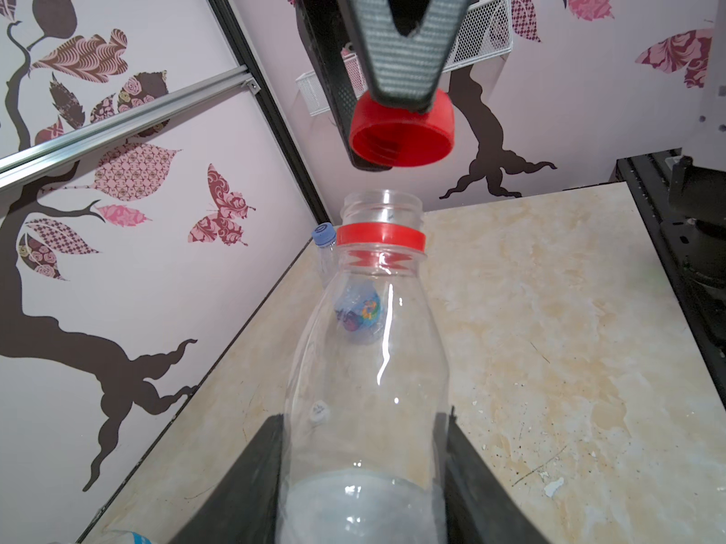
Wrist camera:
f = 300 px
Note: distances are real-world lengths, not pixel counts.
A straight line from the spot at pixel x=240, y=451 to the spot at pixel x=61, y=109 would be 57cm long.
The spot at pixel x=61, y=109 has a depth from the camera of 46cm.
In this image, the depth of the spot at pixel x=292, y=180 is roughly 88cm.
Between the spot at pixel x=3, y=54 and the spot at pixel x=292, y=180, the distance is 56cm.
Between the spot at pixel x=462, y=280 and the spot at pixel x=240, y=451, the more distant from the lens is the spot at pixel x=462, y=280.
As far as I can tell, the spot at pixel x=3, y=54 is 41cm from the camera.
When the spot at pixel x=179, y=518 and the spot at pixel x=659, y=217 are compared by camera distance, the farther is the spot at pixel x=659, y=217.
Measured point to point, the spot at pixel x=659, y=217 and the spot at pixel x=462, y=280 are 30cm apart.
